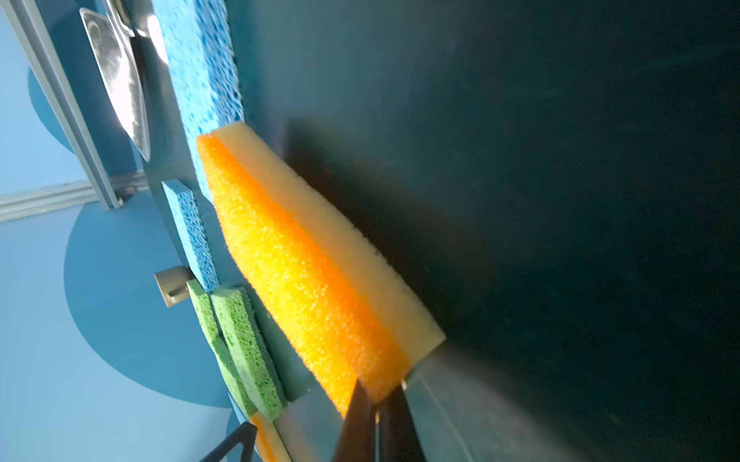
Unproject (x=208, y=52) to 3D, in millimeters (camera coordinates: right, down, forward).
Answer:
(-75, -78, 126)

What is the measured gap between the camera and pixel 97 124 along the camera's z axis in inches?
19.67

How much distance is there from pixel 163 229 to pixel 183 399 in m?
0.366

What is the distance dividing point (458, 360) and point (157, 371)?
0.747 m

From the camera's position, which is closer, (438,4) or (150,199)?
(438,4)

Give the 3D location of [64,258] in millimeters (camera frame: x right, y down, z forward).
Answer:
(-644, 54, 599)

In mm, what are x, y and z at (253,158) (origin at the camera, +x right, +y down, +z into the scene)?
(-45, -26, 107)

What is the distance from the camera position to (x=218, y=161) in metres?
0.108

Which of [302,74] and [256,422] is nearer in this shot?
[302,74]

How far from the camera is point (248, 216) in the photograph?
0.104 metres

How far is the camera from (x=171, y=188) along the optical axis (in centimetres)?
32.6

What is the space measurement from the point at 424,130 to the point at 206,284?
1.186 feet

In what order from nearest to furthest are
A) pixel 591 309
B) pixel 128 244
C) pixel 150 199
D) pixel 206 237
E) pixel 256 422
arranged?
pixel 591 309
pixel 206 237
pixel 256 422
pixel 128 244
pixel 150 199

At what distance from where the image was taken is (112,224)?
0.653 metres

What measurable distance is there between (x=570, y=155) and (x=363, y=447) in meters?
0.074

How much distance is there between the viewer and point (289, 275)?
0.097 meters

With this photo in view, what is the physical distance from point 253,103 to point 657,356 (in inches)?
6.30

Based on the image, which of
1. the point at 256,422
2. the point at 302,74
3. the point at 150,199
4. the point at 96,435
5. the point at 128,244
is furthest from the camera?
the point at 150,199

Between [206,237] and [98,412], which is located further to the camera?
[98,412]

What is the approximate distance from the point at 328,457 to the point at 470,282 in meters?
0.229

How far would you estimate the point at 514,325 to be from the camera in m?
0.071

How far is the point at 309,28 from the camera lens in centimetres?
9.2

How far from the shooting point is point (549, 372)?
0.068 meters
